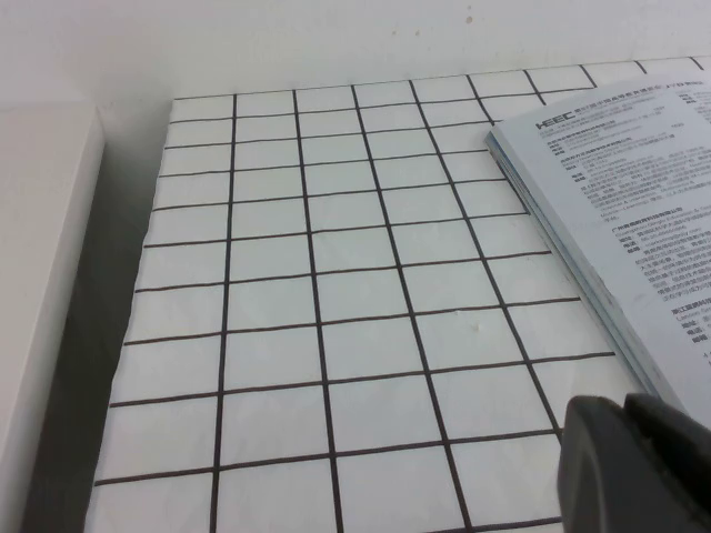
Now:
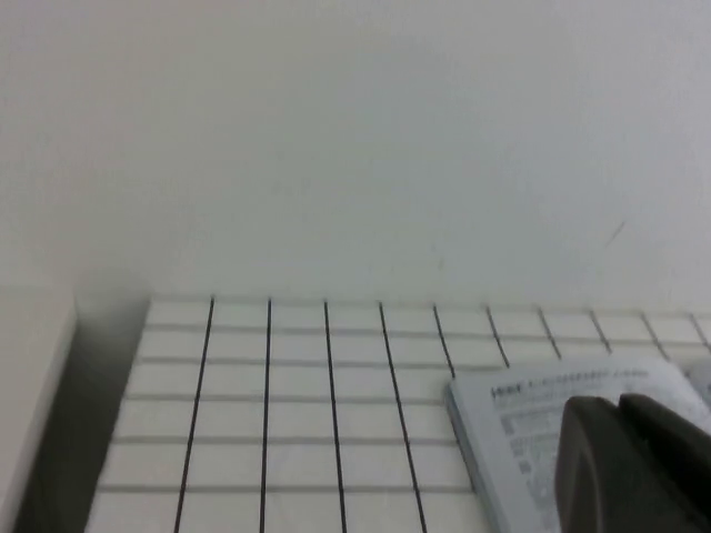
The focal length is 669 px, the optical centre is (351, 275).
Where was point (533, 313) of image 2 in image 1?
[574, 68]
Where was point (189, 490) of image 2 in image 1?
[235, 237]
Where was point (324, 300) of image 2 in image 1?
[351, 83]
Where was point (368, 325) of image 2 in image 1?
[399, 100]
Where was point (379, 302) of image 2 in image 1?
[408, 80]
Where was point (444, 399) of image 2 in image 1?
[487, 146]
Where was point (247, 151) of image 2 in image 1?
out of view
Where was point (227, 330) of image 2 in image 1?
[253, 119]
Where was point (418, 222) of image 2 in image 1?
out of view
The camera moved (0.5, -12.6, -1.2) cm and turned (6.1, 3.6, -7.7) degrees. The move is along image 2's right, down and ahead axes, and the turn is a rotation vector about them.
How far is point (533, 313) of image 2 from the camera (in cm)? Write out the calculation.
Match in image 1: (574, 68)
Lens distortion: small
With the camera's turn undone = (574, 68) rotated by (-6.1, -3.6, 7.7) degrees = (543, 174)
Shift in y = 174 − 313 = -139 px
Pixels from centre = 174 − 275 = -101 px
Depth = (focal length × move down − pixels from centre × move ahead) ÷ shift = (669 × (-12.6) − (-101) × (-1.2)) ÷ (-139) = (-8429.4 − 121.2) ÷ (-139) = -8550.6 ÷ (-139) = 61.5 cm
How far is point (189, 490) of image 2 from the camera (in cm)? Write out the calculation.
Match in image 1: (235, 237)
Lens distortion: small
With the camera's turn undone = (235, 237) rotated by (-6.1, -3.6, 7.7) degrees = (193, 290)
Shift in y = 290 − 490 = -200 px
Pixels from centre = 290 − 275 = 15 px
Depth = (focal length × move down − pixels from centre × move ahead) ÷ shift = (669 × (-12.6) − 15 × (-1.2)) ÷ (-200) = (-8429.4 − (-18)) ÷ (-200) = -8411.4 ÷ (-200) = 42.1 cm
